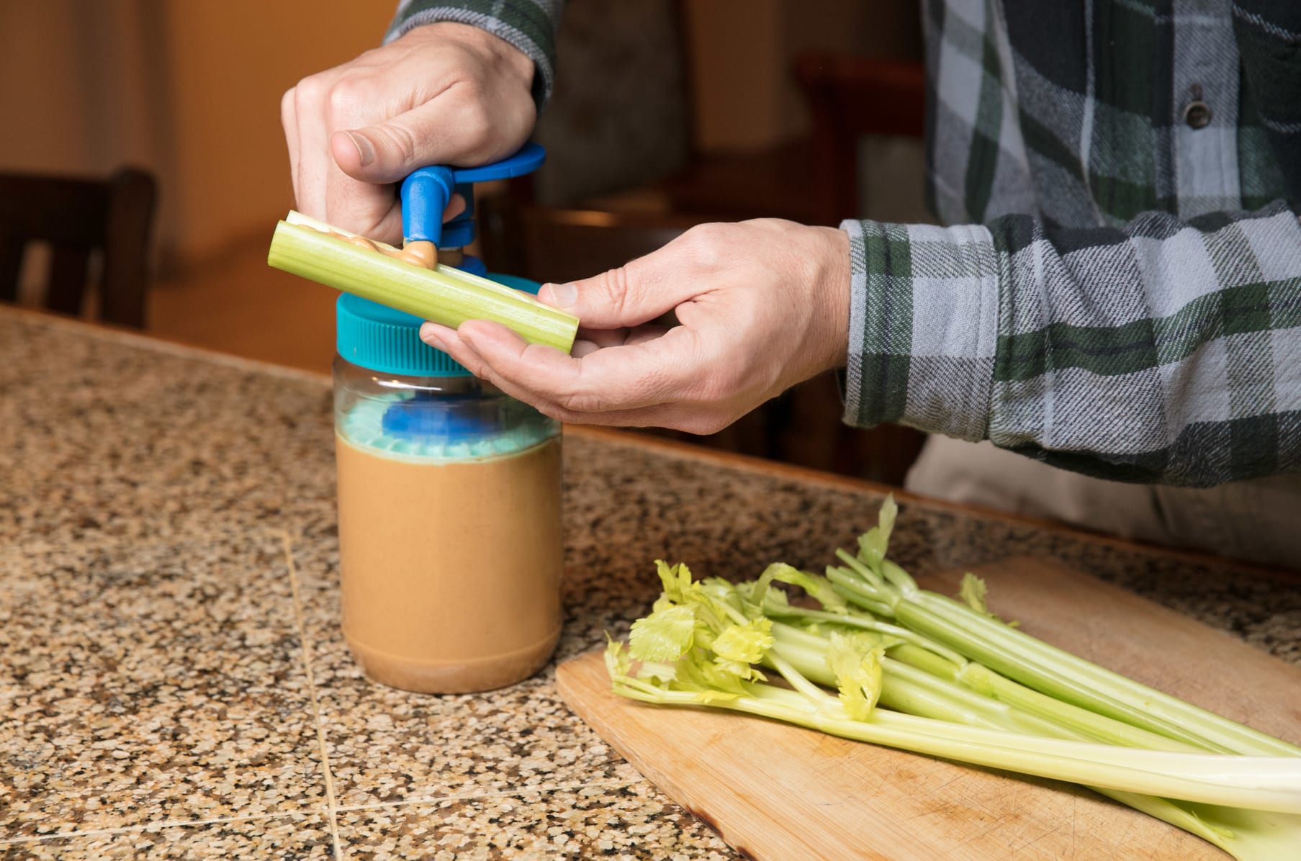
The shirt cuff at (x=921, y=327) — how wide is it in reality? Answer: I'd estimate 6.3 cm.
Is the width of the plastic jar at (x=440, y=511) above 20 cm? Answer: No
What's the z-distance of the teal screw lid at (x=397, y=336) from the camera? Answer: About 82.5 cm from the camera.
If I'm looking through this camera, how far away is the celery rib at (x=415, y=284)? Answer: I'd say 80.0 cm.
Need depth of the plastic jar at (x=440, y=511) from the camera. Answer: I'd estimate 85.6 cm.
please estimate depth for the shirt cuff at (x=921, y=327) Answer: Around 84.6 cm.
